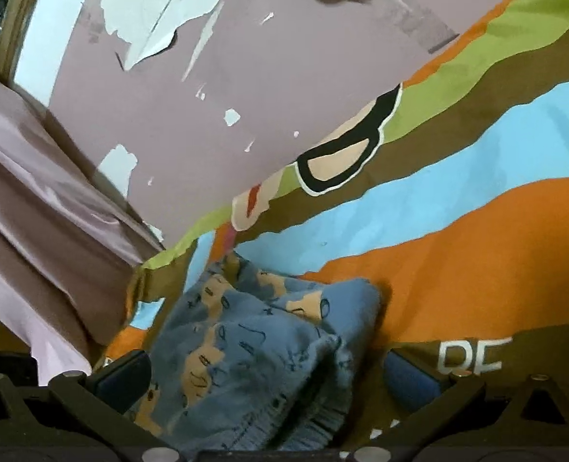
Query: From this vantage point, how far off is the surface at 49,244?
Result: 66.4cm
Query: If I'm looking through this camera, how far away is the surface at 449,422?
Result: 6.5cm
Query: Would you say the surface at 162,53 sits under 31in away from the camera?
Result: Yes
